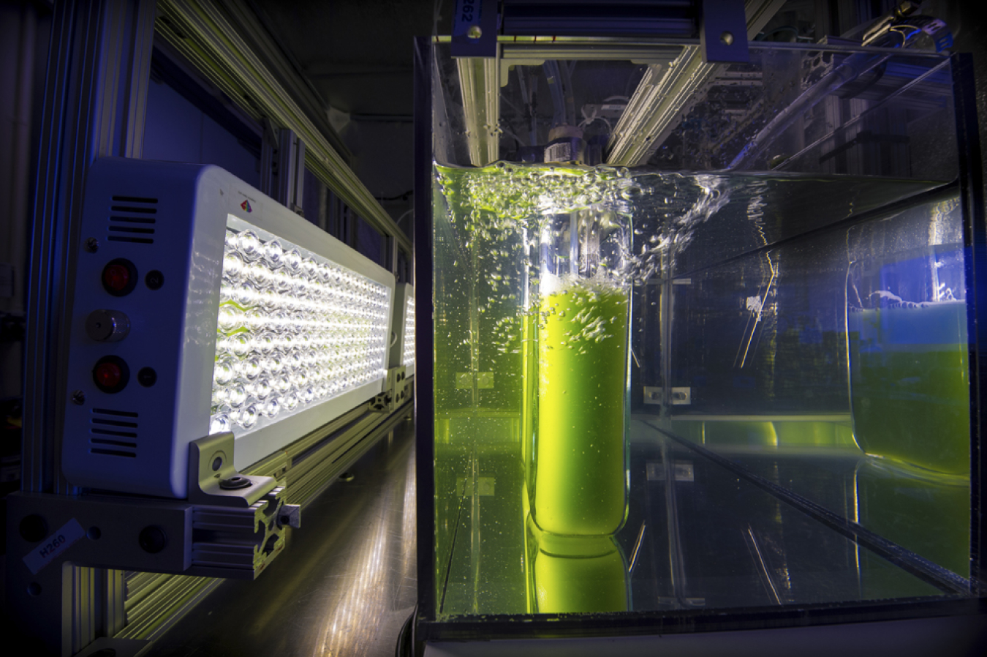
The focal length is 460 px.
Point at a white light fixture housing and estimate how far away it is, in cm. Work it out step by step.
Position in the image: (208, 324)
Endpoints: (68, 392), (361, 256)
Span in pixels = sqrt((361 - 68)^2 + (392 - 256)^2) = 323 px
Physical span ≈ 23.9 cm
Distance from the camera = focal length * physical span / span in pixels = 460 * 23.9 / 323 = 34.0 cm
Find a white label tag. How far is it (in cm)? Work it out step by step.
Position in the image: (54, 546)
Endpoints: (28, 567), (80, 524)
Span in pixels = sqrt((80 - 28)^2 + (567 - 524)^2) = 67 px
Physical span ≈ 5.0 cm
Distance from the camera = focal length * physical span / span in pixels = 460 * 5.0 / 67 = 34.3 cm
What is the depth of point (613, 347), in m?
0.393
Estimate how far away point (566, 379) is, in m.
0.394
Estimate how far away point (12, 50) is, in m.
0.455
